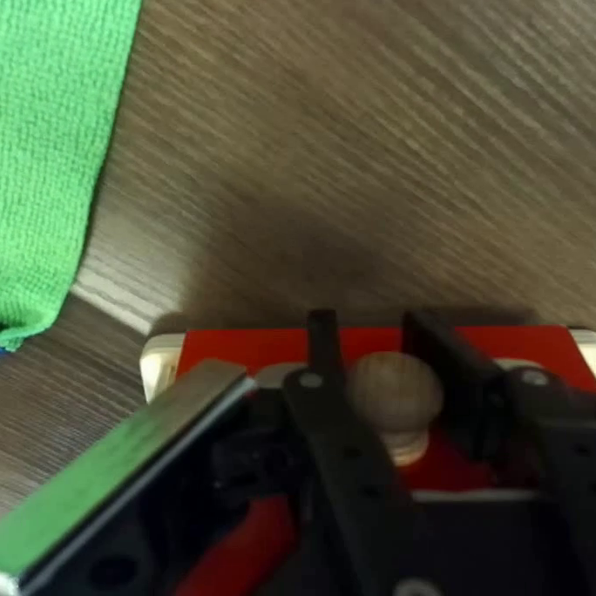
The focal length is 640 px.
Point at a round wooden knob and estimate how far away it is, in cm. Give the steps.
Location: (396, 392)
Opposite edges: (367, 356), (428, 436)
Size in the image = √((428 - 367)² + (436 - 356)²) = 101 px
Real size ≈ 2.5 cm
Depth = focal length × real size / size in the image = 640 × 2.5 / 101 = 15.8 cm
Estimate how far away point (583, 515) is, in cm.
8.4
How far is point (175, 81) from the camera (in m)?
0.172
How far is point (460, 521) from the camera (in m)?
0.093
